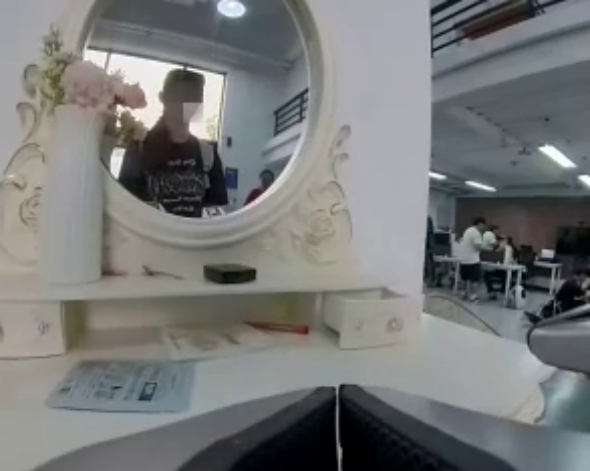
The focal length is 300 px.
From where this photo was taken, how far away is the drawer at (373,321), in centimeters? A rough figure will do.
It's about 45 centimeters away.

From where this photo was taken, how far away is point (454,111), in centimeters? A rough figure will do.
It's about 322 centimeters away.

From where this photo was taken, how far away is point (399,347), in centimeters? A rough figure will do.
It's about 45 centimeters away.

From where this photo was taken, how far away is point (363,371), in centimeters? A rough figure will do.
It's about 37 centimeters away.

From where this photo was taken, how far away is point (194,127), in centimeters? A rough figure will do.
It's about 55 centimeters away.

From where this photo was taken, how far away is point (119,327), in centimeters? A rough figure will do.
It's about 46 centimeters away.

